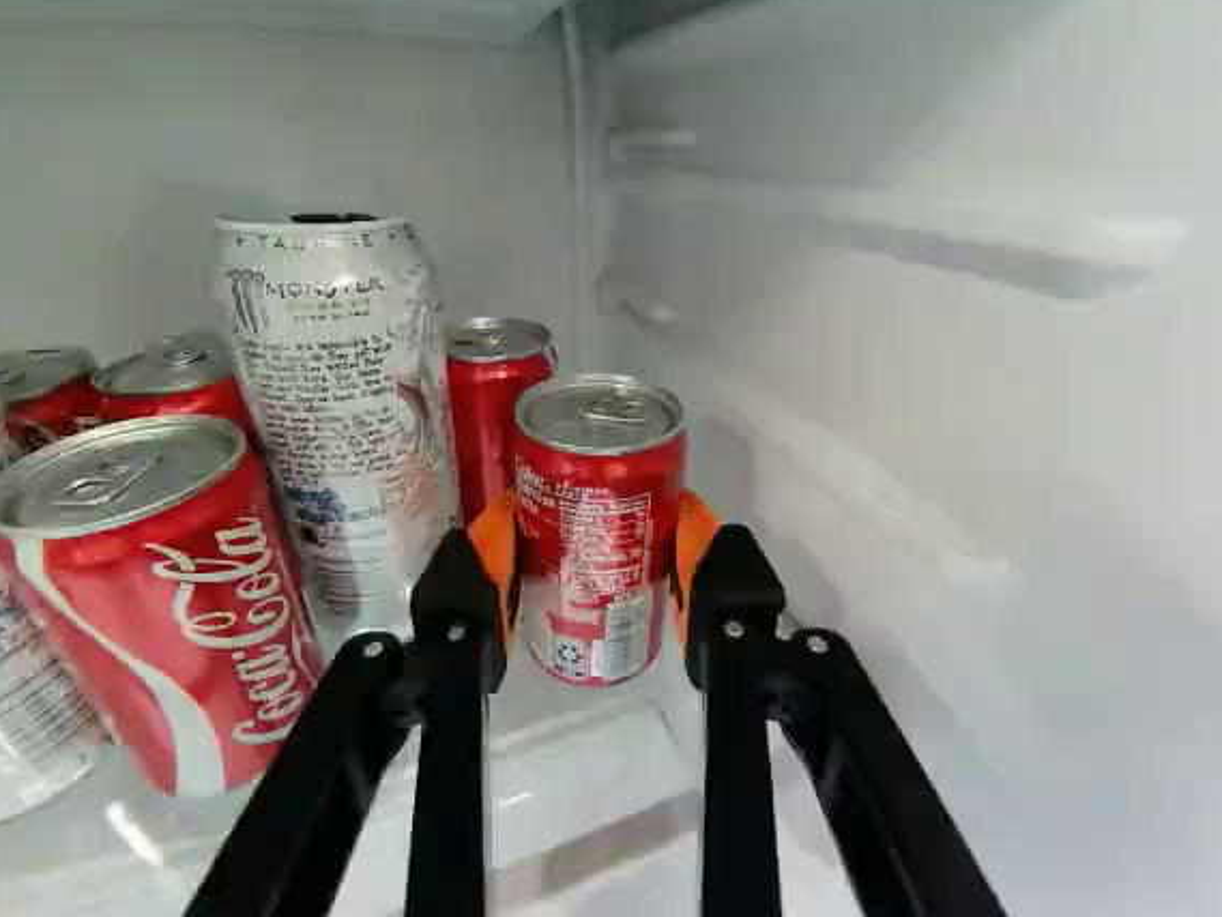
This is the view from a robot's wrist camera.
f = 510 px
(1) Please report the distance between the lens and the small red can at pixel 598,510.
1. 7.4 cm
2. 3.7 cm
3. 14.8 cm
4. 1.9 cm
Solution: 3
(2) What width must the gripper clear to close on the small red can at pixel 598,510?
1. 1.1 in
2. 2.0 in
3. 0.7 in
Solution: 2
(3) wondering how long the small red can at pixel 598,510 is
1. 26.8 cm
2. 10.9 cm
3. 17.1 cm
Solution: 2
